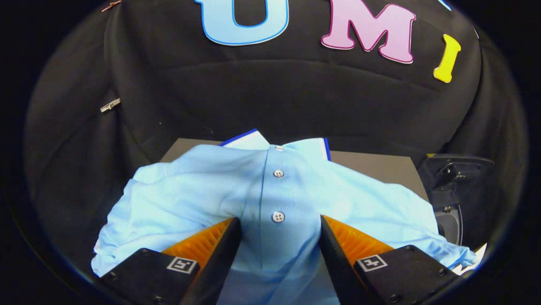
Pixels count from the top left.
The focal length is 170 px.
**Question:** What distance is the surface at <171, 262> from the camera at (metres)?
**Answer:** 0.062 metres.

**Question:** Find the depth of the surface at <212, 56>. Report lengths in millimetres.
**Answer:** 592 millimetres.

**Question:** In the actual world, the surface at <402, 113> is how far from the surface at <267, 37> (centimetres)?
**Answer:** 79.4 centimetres.

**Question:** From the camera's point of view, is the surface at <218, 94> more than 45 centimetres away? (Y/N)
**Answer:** Y.

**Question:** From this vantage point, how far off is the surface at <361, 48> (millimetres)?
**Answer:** 526 millimetres.

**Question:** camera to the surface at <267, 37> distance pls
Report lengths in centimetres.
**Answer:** 53.8 centimetres.

